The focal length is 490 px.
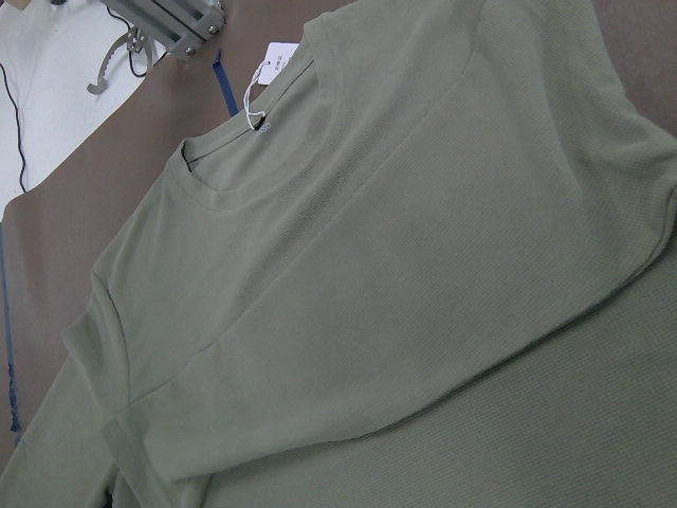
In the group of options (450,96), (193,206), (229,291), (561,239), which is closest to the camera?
(561,239)

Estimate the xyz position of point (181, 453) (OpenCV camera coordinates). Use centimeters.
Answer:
(-13.0, 16.5, 40.2)

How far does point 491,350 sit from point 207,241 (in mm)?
269

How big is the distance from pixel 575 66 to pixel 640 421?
8.20 inches

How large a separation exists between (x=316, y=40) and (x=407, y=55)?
9.5cm

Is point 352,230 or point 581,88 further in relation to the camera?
point 352,230

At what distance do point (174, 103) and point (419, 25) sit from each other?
0.897ft

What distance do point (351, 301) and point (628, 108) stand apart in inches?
8.34

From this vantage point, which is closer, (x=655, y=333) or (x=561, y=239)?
(x=655, y=333)

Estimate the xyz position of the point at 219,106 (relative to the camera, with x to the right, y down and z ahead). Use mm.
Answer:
(-118, -143, 478)

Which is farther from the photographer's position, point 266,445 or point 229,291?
point 229,291

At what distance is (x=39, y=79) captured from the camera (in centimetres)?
90.2

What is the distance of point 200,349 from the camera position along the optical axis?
42.6cm

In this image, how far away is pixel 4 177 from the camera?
0.898 m

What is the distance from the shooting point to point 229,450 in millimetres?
372

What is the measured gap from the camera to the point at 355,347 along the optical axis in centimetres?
34.9

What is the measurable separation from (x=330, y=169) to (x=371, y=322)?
128 mm

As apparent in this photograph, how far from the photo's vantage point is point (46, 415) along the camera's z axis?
1.709 ft

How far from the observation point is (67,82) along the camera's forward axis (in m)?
0.849

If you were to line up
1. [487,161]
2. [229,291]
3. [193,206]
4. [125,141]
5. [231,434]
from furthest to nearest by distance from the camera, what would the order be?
[125,141], [193,206], [229,291], [231,434], [487,161]

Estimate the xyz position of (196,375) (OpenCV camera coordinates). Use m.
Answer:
(-0.124, 0.106, 0.421)

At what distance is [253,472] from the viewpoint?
0.374 meters

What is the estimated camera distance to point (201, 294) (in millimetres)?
438
